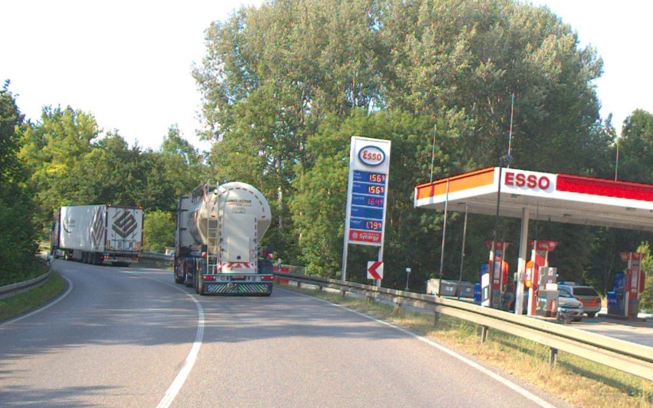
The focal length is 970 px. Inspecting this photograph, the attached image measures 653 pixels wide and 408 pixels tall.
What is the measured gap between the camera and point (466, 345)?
1640 centimetres

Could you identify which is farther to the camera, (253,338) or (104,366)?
(253,338)

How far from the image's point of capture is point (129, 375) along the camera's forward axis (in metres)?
12.3

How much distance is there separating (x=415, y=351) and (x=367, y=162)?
27.9 m

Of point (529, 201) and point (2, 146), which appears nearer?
point (2, 146)

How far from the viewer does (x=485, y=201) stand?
42.4m

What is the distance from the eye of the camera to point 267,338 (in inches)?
698

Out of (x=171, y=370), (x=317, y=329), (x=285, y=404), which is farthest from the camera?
(x=317, y=329)

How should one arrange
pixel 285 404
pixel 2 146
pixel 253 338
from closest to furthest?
pixel 285 404 → pixel 253 338 → pixel 2 146

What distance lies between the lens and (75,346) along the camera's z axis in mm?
16140

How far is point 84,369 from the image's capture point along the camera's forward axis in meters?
12.9

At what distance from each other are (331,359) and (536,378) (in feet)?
11.6

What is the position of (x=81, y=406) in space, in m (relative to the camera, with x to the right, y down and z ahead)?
(-2.44, 1.92, 9.73)

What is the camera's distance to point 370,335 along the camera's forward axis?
1882 cm

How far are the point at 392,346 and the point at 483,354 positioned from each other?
6.59 ft

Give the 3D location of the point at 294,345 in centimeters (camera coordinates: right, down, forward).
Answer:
(-55, 230, 1647)

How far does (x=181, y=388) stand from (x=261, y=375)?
1.56 m

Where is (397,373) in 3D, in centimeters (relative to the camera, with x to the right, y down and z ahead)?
(94, 214, 1277)

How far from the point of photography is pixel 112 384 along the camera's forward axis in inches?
449

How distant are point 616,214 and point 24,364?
3511 centimetres

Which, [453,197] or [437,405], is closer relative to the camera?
[437,405]

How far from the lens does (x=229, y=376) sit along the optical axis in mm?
12201

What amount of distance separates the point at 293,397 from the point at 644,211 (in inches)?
1370
